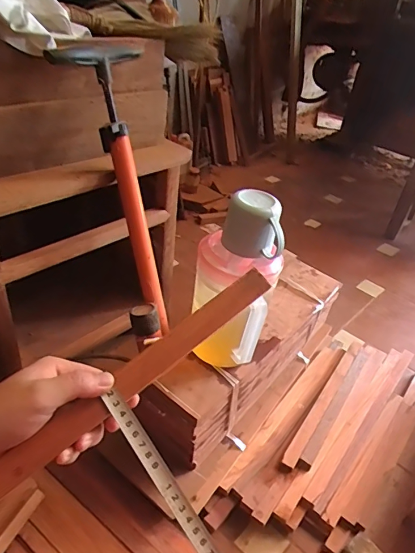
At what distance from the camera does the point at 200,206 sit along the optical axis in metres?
1.74

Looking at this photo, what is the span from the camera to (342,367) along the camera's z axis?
40.74 inches

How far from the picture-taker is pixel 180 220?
1.68m

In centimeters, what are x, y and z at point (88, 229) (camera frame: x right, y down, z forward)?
(-23.3, -9.3, 83.6)

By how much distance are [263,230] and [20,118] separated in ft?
1.42

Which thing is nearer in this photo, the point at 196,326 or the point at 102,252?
the point at 196,326

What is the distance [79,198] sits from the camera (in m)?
0.76

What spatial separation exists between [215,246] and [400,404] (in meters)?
0.67

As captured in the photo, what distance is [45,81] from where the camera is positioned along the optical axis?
69.5cm

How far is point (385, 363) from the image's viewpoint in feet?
3.64

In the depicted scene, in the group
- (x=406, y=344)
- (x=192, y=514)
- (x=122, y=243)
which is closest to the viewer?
(x=192, y=514)

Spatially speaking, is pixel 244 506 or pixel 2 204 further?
pixel 244 506

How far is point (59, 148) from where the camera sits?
75.8 cm

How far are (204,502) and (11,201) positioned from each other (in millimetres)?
599

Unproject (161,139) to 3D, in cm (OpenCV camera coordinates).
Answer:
(-9.6, -28.4, 88.5)

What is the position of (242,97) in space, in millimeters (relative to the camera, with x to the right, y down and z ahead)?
(183, -943, 2240)

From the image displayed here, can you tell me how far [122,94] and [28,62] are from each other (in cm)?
16.3

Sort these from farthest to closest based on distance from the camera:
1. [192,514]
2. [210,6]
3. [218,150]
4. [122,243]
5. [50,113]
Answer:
[218,150] → [210,6] → [122,243] → [50,113] → [192,514]

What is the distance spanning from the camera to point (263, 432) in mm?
881

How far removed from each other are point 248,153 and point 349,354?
4.796 ft

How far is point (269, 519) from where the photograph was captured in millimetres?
759

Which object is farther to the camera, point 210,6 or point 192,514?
point 210,6

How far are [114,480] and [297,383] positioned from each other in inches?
17.99
